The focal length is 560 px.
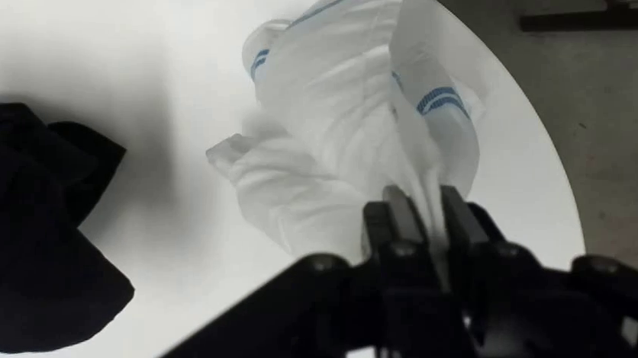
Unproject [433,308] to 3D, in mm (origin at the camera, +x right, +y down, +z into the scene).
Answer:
(21, 23, 102)

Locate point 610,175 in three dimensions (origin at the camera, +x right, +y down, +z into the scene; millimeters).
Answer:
(676, -9, 1305)

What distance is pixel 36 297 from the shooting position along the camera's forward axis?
0.38 m

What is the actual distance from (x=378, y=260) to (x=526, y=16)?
124.5cm

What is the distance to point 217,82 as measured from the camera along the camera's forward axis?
0.58 m

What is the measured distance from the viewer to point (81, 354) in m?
0.65

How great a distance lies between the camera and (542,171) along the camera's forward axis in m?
0.58

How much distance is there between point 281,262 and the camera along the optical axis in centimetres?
61.7

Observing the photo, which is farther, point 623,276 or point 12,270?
point 12,270

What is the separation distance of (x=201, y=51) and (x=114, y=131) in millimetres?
128

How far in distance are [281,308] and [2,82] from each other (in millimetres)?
594

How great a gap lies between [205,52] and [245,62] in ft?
0.16

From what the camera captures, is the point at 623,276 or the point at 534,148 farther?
the point at 534,148

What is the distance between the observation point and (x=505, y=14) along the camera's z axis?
1.23 meters

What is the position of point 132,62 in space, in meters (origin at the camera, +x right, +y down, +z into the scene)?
(-0.195, -0.122, 0.580)

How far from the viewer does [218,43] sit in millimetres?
573

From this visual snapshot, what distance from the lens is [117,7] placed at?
1.862 ft

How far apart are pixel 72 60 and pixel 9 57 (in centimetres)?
6.6

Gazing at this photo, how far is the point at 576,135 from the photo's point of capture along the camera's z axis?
1.28 m

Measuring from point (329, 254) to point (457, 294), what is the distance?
0.135 feet

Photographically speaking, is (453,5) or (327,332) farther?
(453,5)

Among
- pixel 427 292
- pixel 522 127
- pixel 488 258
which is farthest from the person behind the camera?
pixel 522 127

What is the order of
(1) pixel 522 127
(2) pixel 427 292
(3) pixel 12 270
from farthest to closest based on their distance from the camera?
(1) pixel 522 127, (3) pixel 12 270, (2) pixel 427 292
